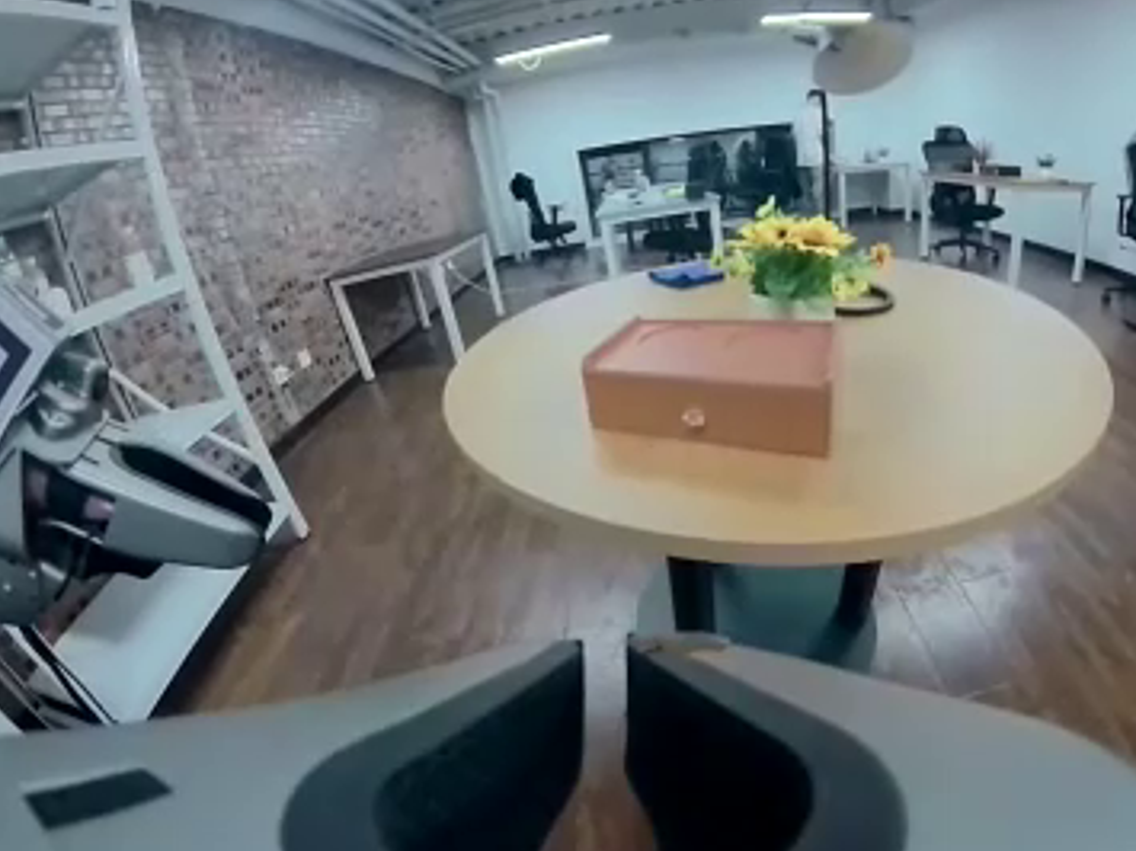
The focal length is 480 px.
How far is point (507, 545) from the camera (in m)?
1.39
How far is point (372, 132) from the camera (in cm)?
305.4
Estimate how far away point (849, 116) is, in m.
4.36
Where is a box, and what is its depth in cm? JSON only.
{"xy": [712, 388], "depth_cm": 42.2}
